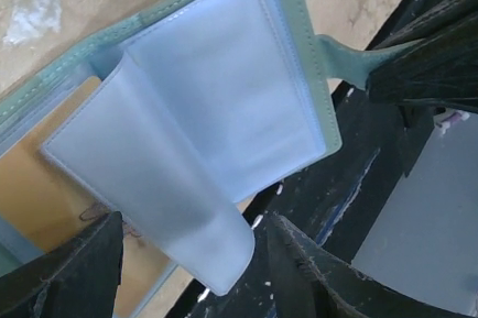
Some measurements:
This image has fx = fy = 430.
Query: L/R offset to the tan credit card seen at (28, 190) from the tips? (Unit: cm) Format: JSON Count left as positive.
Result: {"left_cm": 5.2}
